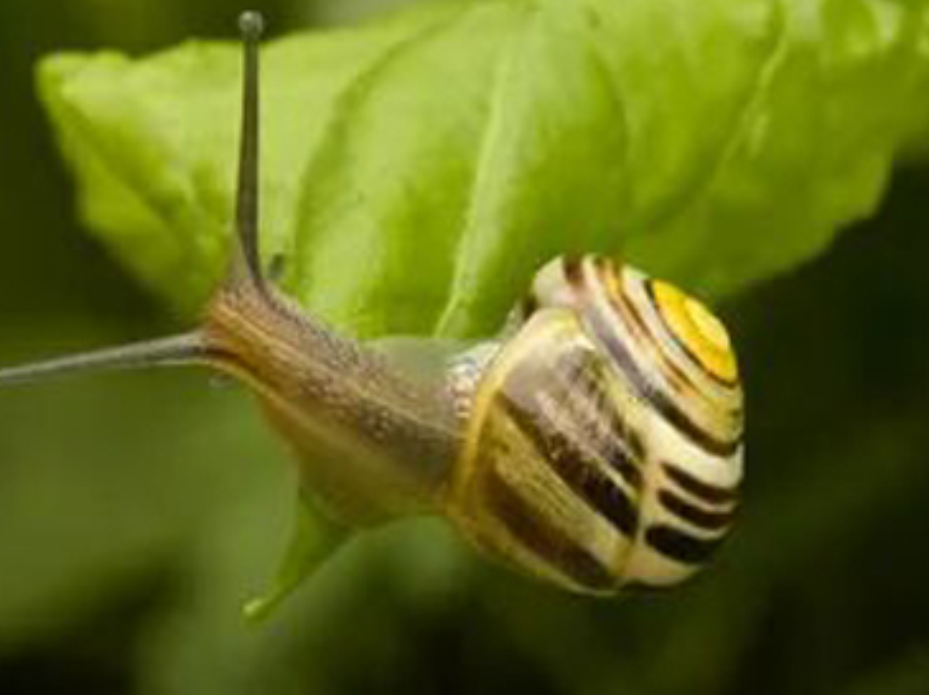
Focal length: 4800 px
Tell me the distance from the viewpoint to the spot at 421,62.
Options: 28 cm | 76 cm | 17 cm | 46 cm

28 cm

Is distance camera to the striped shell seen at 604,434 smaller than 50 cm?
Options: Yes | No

Yes

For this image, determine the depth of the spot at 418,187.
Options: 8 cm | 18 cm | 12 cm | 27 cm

27 cm

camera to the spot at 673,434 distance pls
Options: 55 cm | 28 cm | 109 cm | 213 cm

28 cm

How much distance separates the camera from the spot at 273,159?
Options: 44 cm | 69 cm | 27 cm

27 cm

